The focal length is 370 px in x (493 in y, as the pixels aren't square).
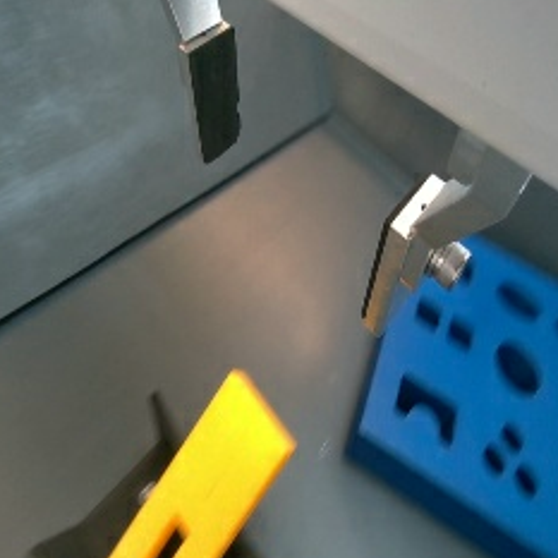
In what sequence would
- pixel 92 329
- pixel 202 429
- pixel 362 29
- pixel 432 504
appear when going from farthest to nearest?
pixel 92 329 → pixel 432 504 → pixel 202 429 → pixel 362 29

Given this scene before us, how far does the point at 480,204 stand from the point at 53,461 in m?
0.334

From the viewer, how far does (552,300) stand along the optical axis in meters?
0.400

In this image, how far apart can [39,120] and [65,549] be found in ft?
0.945

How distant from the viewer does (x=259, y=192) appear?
1.569ft

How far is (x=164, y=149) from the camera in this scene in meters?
0.425

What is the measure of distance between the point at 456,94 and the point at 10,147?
0.398 m

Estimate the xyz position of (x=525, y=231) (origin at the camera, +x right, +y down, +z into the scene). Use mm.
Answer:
(300, -44, 456)

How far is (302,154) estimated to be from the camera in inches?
20.78

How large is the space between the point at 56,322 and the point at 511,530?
0.411 meters

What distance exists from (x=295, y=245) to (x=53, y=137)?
0.266m

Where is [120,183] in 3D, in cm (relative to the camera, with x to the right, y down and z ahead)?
(-16.9, -7.7, 39.8)

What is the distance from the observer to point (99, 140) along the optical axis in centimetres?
38.6

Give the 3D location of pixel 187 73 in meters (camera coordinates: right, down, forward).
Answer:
(-0.034, -0.057, 0.138)

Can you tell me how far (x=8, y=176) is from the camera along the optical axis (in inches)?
13.44

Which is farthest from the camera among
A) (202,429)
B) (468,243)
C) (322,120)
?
(322,120)

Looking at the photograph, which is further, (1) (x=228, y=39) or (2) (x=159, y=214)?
(2) (x=159, y=214)

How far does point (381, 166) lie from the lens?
544 millimetres

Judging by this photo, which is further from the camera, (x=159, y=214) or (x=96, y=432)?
(x=159, y=214)

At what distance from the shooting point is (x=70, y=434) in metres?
0.308

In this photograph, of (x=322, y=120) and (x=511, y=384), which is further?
(x=322, y=120)

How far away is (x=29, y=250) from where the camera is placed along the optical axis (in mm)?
350

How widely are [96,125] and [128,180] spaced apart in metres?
0.050
